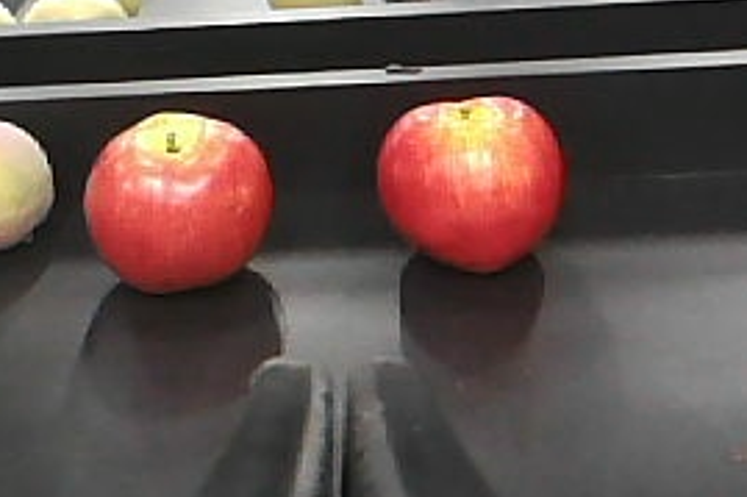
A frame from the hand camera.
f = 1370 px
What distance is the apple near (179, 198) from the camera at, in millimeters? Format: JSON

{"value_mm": 686}

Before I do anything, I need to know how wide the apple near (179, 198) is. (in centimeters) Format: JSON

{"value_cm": 9.7}

